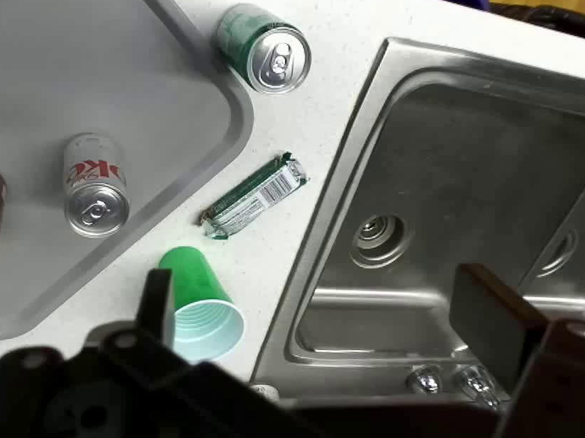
In this photo, of the silver Diet Coke can at (93, 155) and the green cup, the more distant one is the green cup.
Measured from the camera, the green granola bar at (279, 178) is 56.7 cm away.
The longest visible dimension of the green granola bar at (279, 178) is 13.2 cm.
The estimated distance from the silver Diet Coke can at (93, 155) to the green cup at (209, 317) is 22.8 cm.
A grasp on the silver Diet Coke can at (93, 155) requires a jaw opening of about 5.1 cm.
The span of the green granola bar at (279, 178) from edge to edge is 4.1 cm.
